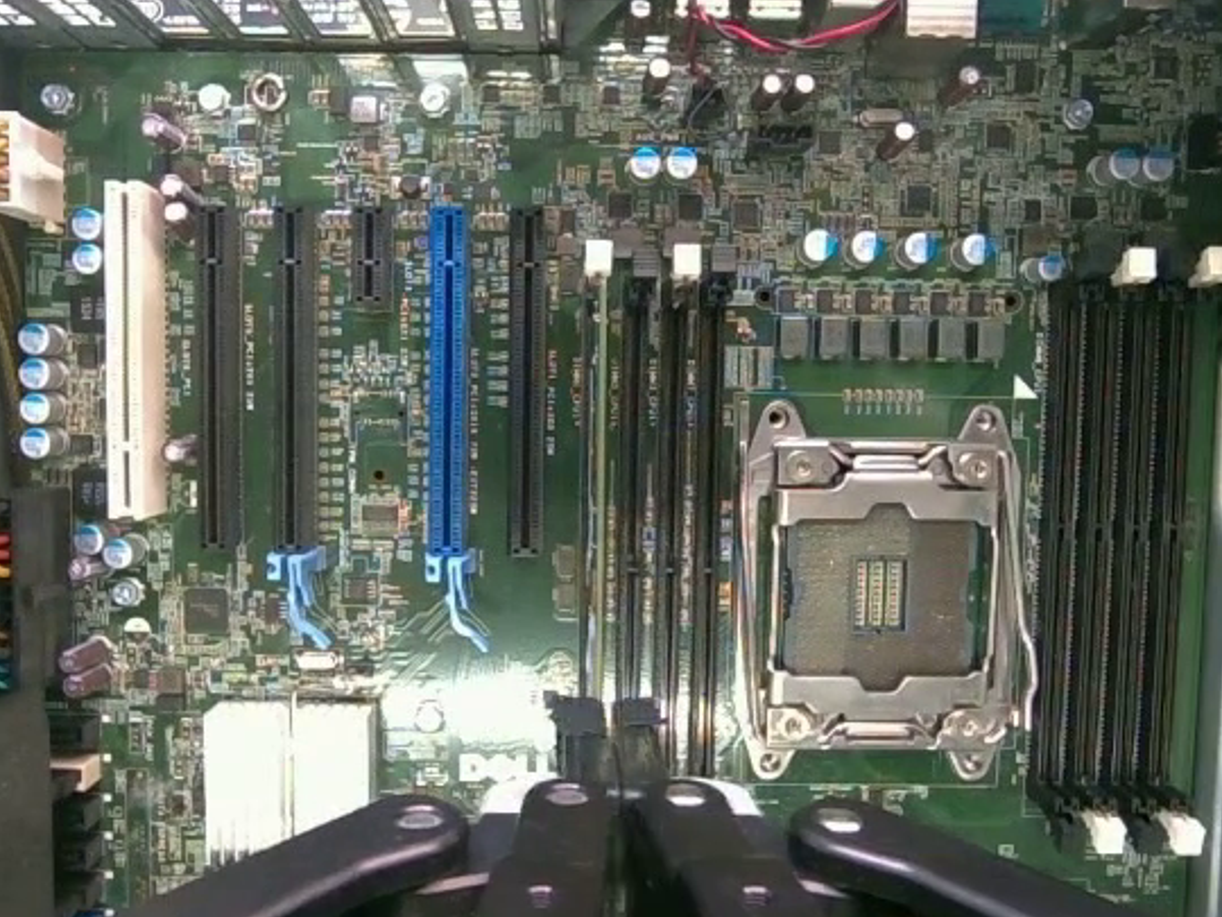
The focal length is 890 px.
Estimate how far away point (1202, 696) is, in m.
0.242
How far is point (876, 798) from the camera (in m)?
0.245
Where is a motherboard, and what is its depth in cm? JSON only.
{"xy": [713, 386], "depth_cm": 23.6}
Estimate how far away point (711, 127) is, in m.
0.235
